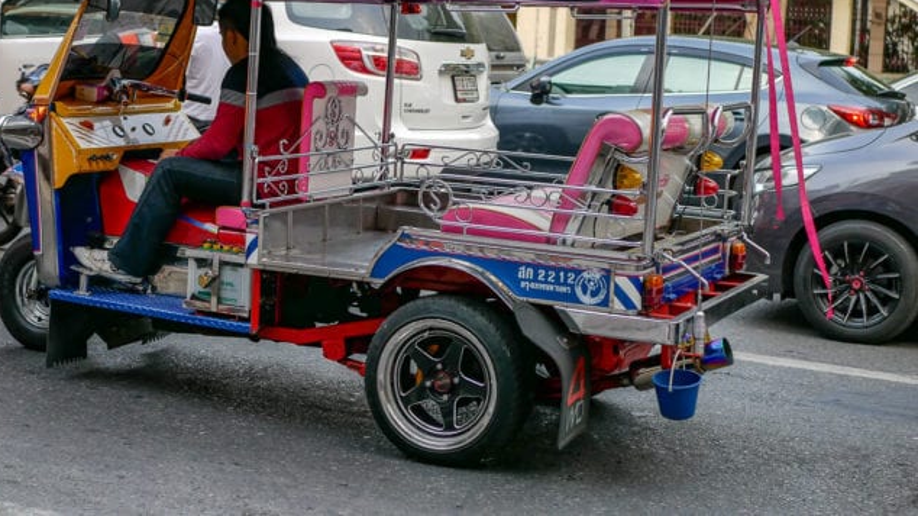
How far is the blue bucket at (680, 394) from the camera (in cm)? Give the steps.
Edge pixels: (677, 368), (677, 421)
Real size ≈ 19.5 cm
Size in pixels = 421 - 368 = 53 px
Focal length ≈ 1430 px
Depth = focal length × real size / size in pixels = 1430 × 19.5 / 53 = 526.1 cm
